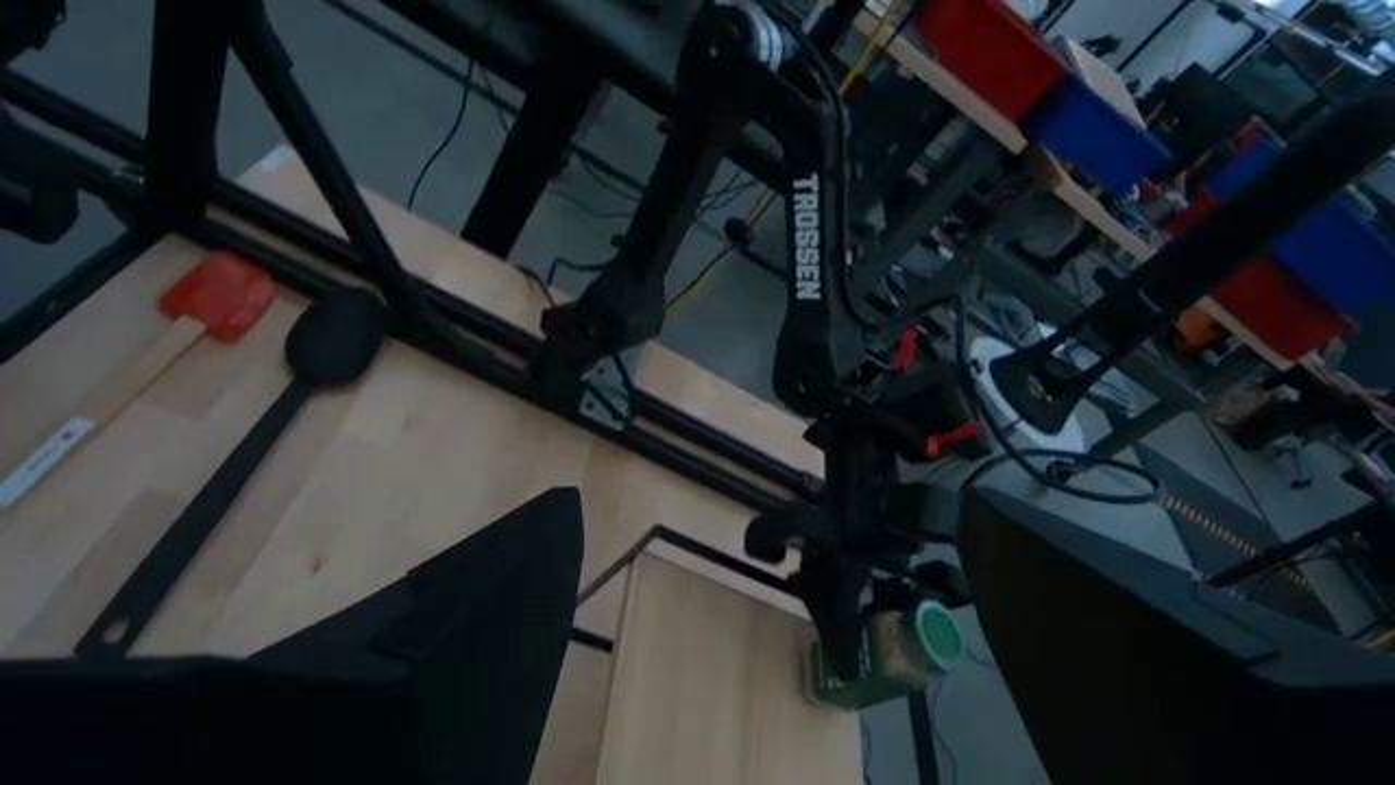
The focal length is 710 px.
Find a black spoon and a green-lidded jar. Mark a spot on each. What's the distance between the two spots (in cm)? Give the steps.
Black spoon: at (336, 334), depth ≈ 61.5 cm
Green-lidded jar: at (912, 642), depth ≈ 43.2 cm
Difference in the image plane ≈ 49.1 cm
Depth difference = 61.5 - 43.2 = 18.3 cm
Straight-line distance = √(difference in the image plane² + depth difference²) = √(49.1² + 18.3²) = 52.4 cm
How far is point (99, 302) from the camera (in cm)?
54.8
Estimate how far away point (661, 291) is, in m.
0.68
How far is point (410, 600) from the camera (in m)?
0.07
